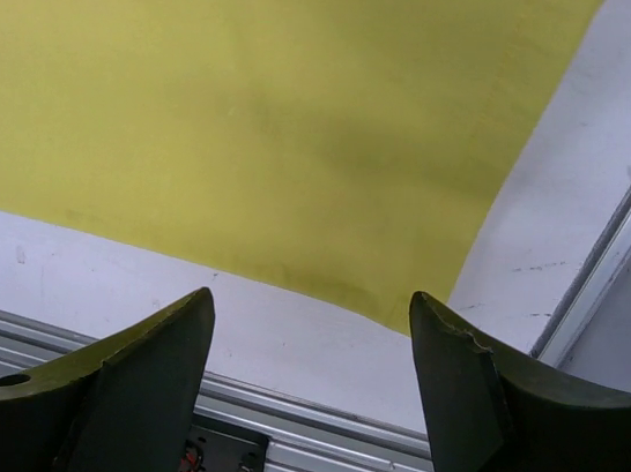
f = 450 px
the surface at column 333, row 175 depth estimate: 21.2cm
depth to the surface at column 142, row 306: 28.9cm
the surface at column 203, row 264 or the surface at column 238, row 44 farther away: the surface at column 203, row 264
